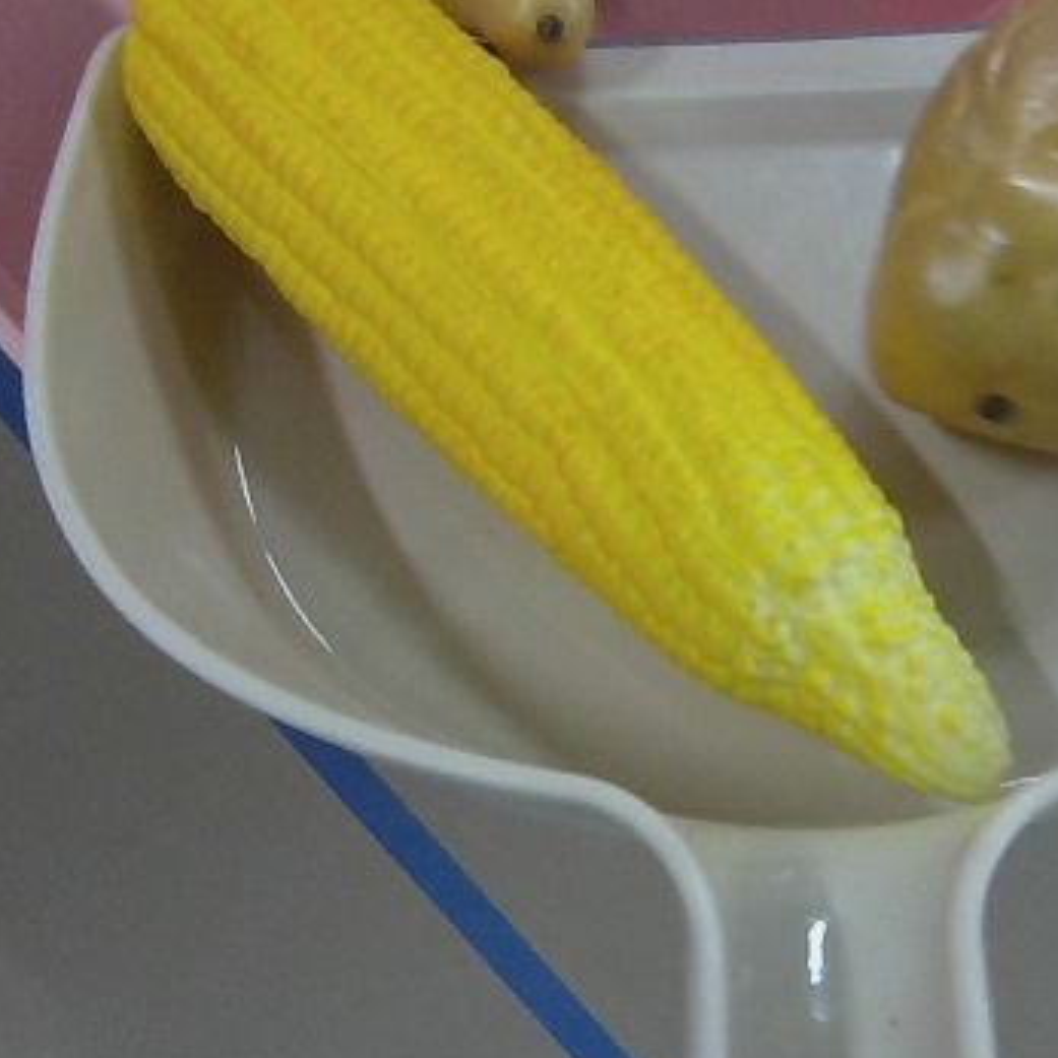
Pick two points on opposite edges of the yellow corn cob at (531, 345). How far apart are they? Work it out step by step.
Actual size ≈ 4.0 cm
Edges: (437, 440), (657, 220)
Size in the image = sqrt((657 - 437)^2 + (440 - 220)^2) = 311 px
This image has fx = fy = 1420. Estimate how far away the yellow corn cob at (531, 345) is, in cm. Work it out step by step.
Depth = focal length * actual size / size in the image = 1420 * 4.0 / 311 = 18.3 cm
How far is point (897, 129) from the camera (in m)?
0.227
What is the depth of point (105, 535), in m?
0.165
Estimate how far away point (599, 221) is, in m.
0.183
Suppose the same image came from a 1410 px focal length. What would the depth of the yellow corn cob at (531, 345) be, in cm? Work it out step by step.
Depth = focal length * actual size / size in the image = 1410 * 4.0 / 311 = 18.1 cm
